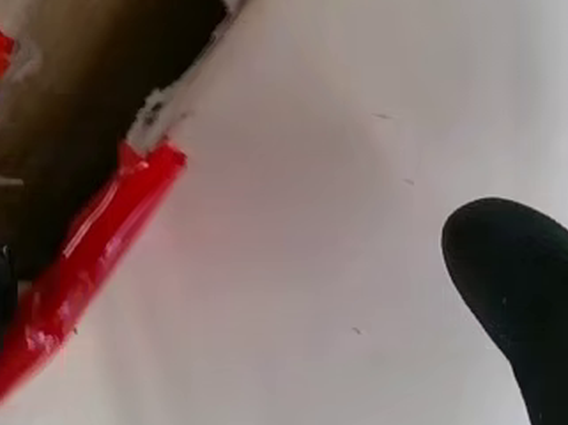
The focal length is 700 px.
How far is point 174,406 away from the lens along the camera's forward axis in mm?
155

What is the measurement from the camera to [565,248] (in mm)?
89

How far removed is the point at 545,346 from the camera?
0.278ft

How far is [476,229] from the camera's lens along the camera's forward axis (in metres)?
0.10

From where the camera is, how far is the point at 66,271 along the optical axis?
0.09 m

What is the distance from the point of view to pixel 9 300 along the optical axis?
89mm

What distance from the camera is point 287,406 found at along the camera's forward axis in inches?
5.99

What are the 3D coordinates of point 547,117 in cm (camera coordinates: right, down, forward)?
(5.1, -1.8, 14.0)

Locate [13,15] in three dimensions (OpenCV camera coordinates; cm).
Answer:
(-3.8, -2.8, 9.4)

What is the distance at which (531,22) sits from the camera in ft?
0.44

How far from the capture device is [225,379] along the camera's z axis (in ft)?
0.50
